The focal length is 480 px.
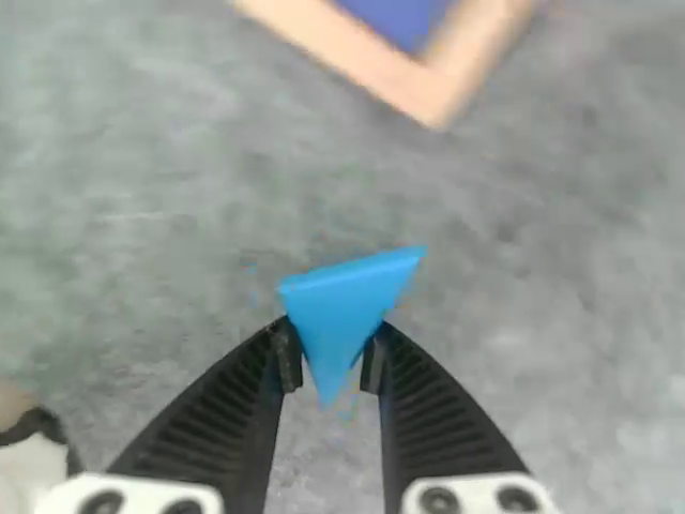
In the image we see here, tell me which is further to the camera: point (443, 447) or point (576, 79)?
point (576, 79)

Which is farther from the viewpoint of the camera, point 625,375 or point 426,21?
point 625,375

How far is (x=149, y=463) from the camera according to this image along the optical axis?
0.263ft

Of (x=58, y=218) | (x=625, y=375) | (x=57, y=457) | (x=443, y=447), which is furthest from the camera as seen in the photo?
(x=625, y=375)

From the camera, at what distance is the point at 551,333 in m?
0.147

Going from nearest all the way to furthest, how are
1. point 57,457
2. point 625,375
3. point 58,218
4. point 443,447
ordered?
1. point 443,447
2. point 58,218
3. point 57,457
4. point 625,375

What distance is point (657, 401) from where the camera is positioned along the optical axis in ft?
0.539

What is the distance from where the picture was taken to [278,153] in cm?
11.5

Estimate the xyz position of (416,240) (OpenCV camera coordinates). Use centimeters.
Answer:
(2.1, -0.3, 12.9)

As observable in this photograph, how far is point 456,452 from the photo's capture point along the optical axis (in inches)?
3.34

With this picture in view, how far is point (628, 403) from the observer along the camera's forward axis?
16.2cm

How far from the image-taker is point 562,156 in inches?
4.92

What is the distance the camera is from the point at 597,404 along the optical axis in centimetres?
16.1

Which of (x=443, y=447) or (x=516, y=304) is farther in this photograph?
(x=516, y=304)

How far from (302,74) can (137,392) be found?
9.5cm

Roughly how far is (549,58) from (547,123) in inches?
0.60

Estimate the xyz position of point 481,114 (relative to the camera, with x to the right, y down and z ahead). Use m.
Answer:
(0.035, -0.033, 0.118)

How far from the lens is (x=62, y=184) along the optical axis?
0.111m

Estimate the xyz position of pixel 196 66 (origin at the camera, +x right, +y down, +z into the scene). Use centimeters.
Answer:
(-3.0, -4.0, 10.5)

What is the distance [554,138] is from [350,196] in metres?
0.053

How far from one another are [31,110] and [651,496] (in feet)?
0.774

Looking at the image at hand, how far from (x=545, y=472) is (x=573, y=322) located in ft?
0.198

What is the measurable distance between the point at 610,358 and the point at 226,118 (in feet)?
0.444
